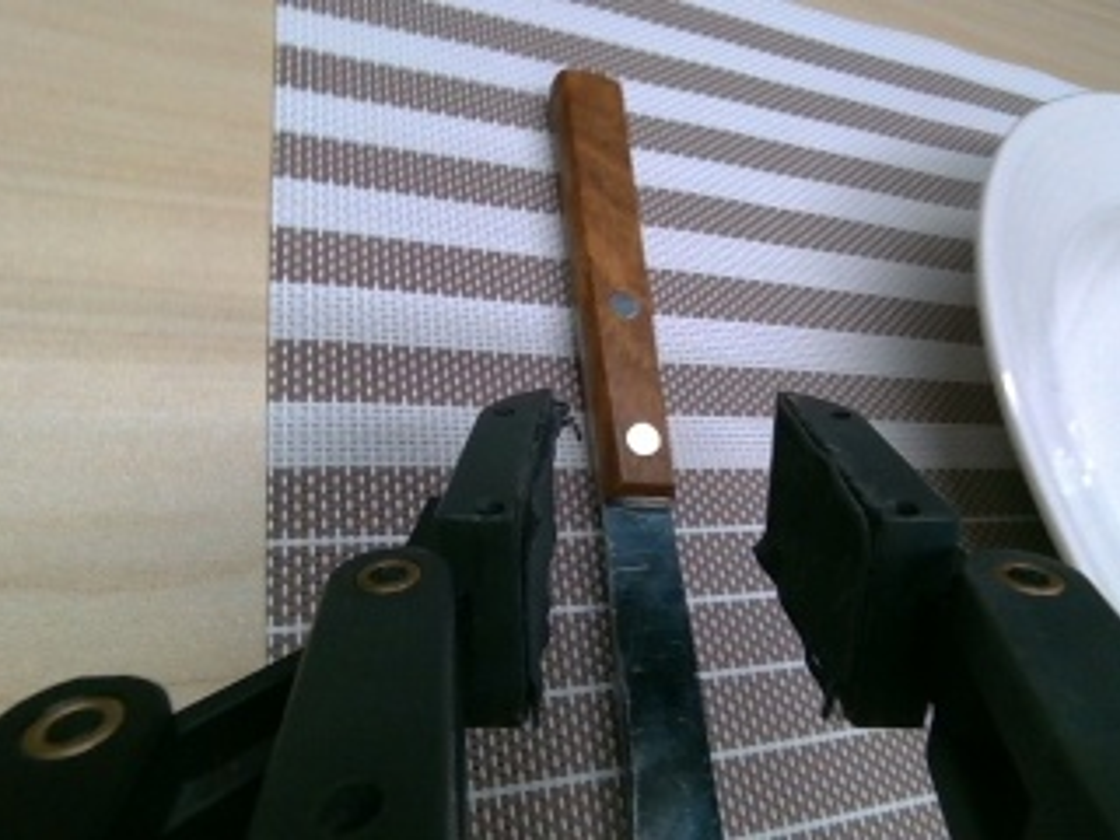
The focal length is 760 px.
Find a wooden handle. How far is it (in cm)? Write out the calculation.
Position in the image: (589, 117)
Opposite edges: (575, 290), (644, 281)
Span in pixels = sqrt((644 - 575)^2 + (290 - 281)^2) = 70 px
Real span: about 1.4 cm
Depth = focal length * real span / span in pixels = 760 * 1.4 / 70 = 15.2 cm
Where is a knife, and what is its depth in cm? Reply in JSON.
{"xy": [670, 782], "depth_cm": 9.5}
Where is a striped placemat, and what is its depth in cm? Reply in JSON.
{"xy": [820, 124], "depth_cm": 20.7}
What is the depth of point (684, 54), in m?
0.198
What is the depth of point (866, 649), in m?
0.076
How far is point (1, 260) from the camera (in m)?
0.115
